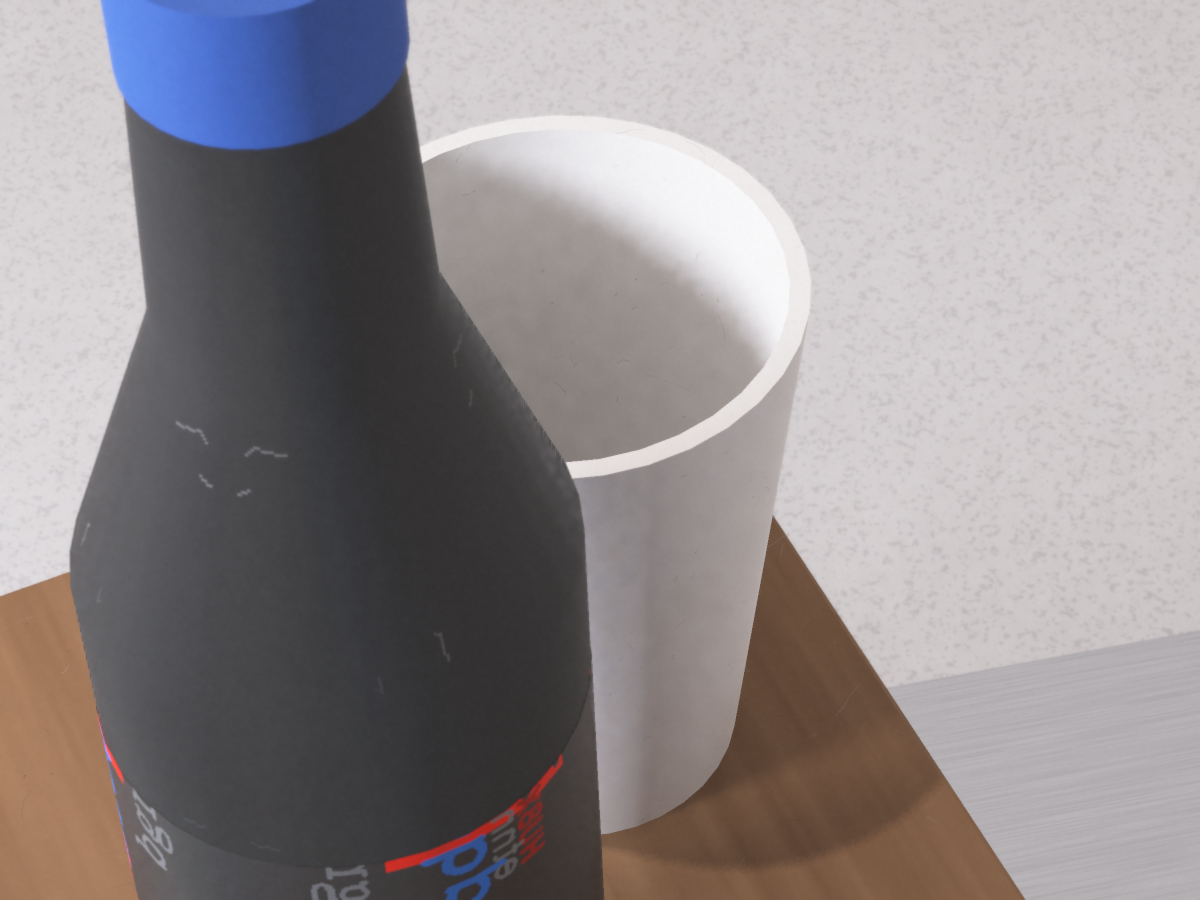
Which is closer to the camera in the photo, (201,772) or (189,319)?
(189,319)

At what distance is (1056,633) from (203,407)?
123.5 centimetres

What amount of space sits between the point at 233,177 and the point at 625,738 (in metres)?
0.20

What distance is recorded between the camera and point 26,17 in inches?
74.36

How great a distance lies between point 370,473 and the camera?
0.38m

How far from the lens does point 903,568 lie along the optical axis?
1.61m

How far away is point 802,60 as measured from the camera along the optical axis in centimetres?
184.7

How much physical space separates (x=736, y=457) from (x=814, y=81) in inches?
53.55

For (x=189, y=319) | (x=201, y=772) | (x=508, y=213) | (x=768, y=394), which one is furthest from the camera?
(x=508, y=213)

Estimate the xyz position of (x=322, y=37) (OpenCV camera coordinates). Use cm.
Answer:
(-2.7, -3.9, 34.2)

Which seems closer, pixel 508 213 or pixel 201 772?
pixel 201 772

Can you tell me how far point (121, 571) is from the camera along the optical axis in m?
0.40

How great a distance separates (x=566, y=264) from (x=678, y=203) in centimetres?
2.3

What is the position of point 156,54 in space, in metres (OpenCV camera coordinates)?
(-0.043, -0.038, 0.344)

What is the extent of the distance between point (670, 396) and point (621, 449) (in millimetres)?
16

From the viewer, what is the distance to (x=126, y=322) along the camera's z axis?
68.29 inches

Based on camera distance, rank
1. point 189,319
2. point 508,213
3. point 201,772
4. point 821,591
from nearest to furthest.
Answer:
point 189,319, point 201,772, point 508,213, point 821,591

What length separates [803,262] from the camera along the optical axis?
0.51 metres

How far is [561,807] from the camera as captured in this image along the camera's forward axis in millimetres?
430

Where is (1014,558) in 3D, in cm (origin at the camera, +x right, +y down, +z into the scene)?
(18.7, 4.9, 161.7)

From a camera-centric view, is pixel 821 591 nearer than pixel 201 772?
No

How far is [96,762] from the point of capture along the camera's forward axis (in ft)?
1.87

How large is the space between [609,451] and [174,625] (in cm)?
17.9
